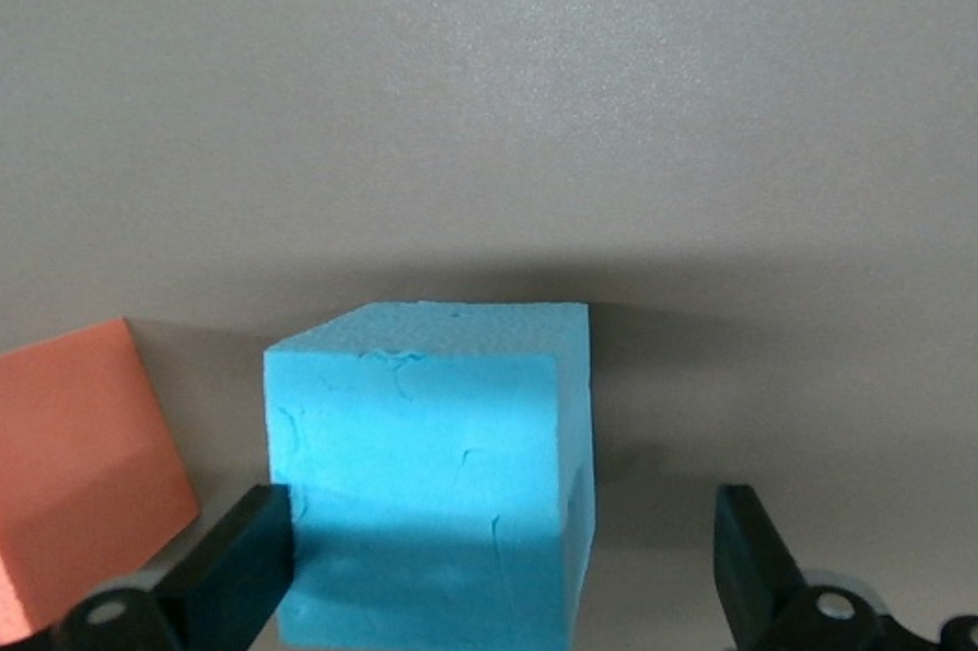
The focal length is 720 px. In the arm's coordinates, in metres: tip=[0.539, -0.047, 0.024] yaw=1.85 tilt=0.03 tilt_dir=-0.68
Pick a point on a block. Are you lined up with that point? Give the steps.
Block: at (429, 473)
Where the gripper would land: (506, 500)
Error right in the image ≈ -0.010 m
Error up in the image ≈ 0.022 m
Image right, in the arm's axes = (cos(yaw), sin(yaw)) = (cos(1.85), sin(1.85)) = (-0.276, 0.961)
Image up, in the arm's axes = (-sin(yaw), cos(yaw)) = (-0.961, -0.276)
Move = error right × image right + error up × image up = -0.010 × (-0.276, 0.961) + 0.022 × (-0.961, -0.276) = (-0.018, -0.016) m
Goal = tip + move = (0.539, -0.047) + (-0.018, -0.016) = (0.521, -0.063) m
Length of the move = √((-0.018)² + (-0.016)²) = 0.024 m
Lined up (within 0.02 m)? 0.024 ≥ 0.02, so no
